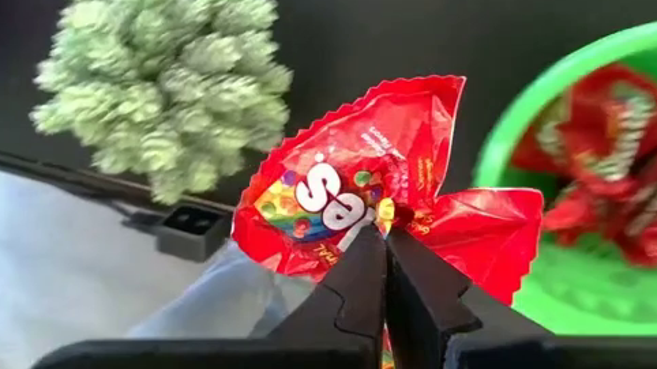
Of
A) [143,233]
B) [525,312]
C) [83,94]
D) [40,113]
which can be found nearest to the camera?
[525,312]

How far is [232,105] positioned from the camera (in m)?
0.246

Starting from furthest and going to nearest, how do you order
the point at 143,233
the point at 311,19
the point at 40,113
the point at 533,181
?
the point at 143,233
the point at 311,19
the point at 533,181
the point at 40,113

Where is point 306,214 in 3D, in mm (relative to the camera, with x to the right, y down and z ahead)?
(-6, 8, 117)

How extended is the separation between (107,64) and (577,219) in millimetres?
268

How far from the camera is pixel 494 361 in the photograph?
46mm

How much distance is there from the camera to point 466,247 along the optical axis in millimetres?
116

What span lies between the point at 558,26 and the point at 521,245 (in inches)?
9.13

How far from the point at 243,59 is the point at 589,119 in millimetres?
197

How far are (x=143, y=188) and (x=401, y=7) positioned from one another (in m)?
0.282

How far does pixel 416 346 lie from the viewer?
0.243 ft

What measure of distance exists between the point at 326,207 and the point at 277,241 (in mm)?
16

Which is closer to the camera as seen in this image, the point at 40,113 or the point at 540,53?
the point at 40,113

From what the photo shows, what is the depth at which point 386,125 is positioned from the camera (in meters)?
0.115

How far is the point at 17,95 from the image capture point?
0.423m

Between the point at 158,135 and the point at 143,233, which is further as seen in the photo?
the point at 143,233

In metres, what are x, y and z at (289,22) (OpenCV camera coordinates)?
(-0.029, -0.124, 0.333)

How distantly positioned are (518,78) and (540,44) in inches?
1.02

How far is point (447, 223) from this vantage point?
0.115 metres

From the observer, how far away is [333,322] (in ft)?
0.202

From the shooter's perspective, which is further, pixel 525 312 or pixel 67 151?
pixel 67 151

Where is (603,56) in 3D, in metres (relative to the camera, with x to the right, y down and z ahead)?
(0.111, -0.052, 0.171)

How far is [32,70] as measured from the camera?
16.10 inches
